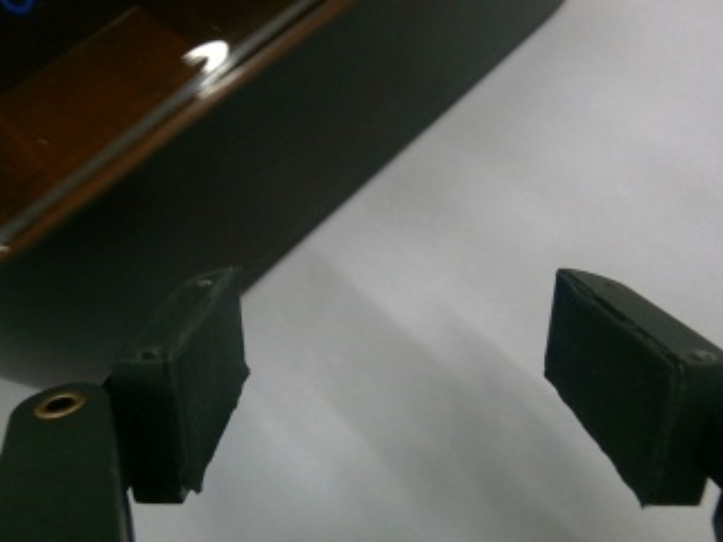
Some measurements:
If I'm looking through this camera, how far away is the surface at <403, 328>?
Its depth is about 13.6 centimeters.
Which would the camera see as farther away: the surface at <378, 229> or the surface at <251, 502>?
The surface at <378, 229> is the more distant one.
Tell me if the surface at <7, 57> is nearer to the camera than 10 centimeters.
No
Length of the straight line joining the surface at <687, 294> and the surface at <403, 328>?
Just about 7.7 centimeters.
I want to know how far the surface at <699, 150> is from the camera.
That's 15.1 centimeters.
The surface at <378, 229> and the surface at <579, 477>: distance?
Estimated: 8.4 centimeters.
